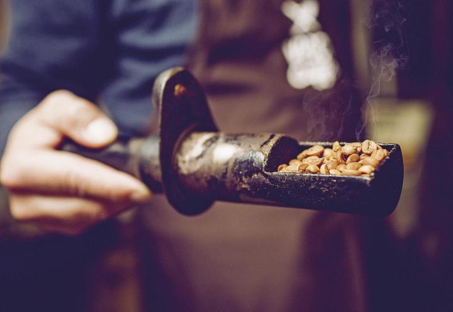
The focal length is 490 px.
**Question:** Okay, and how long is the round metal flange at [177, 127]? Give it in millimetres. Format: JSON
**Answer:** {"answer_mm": 90}

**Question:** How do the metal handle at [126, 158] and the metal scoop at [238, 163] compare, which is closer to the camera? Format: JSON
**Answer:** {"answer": "metal scoop"}

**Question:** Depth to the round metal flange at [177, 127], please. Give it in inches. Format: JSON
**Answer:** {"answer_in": 12.1}

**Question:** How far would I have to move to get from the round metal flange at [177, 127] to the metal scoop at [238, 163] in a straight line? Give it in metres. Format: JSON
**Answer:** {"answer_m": 0.054}

